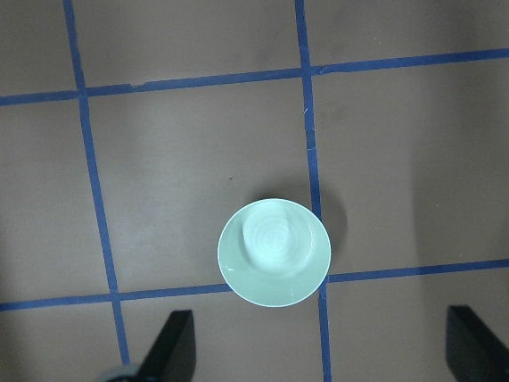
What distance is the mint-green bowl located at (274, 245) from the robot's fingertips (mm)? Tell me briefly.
Roughly 318 millimeters.
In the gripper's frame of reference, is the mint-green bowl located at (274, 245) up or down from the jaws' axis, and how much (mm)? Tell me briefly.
Go 66 millimeters down.
